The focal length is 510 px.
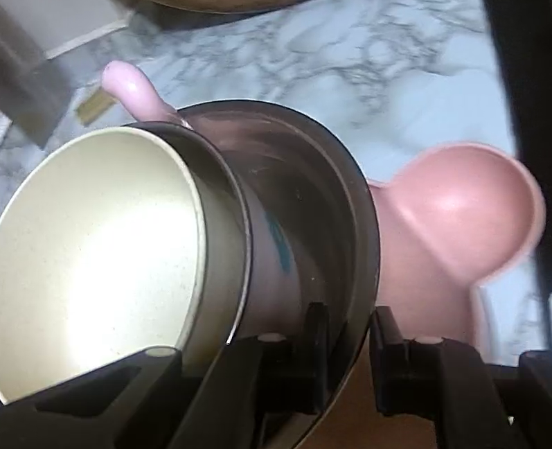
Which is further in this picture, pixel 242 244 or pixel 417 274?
pixel 417 274

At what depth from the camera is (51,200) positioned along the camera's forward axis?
178 millimetres

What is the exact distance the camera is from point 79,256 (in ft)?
0.604

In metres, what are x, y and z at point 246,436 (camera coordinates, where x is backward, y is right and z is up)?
(-0.067, -0.005, -0.029)

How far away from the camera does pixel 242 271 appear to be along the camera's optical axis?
13.7cm

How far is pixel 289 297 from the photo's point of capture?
14.9 cm

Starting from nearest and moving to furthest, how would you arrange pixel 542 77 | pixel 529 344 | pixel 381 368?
pixel 381 368 < pixel 529 344 < pixel 542 77

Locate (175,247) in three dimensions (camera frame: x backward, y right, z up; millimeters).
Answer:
(-180, -36, -8)

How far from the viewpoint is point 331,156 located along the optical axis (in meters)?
0.162

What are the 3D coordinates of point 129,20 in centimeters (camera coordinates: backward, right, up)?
(-51.1, -16.4, 21.5)

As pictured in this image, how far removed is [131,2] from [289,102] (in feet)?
0.836

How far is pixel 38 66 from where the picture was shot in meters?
0.541

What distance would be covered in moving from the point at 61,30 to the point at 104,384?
555mm

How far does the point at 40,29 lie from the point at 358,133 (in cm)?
41.2

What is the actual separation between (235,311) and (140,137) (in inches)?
2.52

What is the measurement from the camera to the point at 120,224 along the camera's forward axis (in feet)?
0.605

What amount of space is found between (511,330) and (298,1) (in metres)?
0.378

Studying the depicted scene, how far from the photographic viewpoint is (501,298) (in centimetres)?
25.1

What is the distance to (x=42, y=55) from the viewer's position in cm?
54.5

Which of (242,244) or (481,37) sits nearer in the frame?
(242,244)

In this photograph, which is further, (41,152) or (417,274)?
(41,152)

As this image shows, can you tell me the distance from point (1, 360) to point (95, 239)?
0.058 meters

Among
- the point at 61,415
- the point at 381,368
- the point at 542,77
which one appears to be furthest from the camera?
the point at 542,77
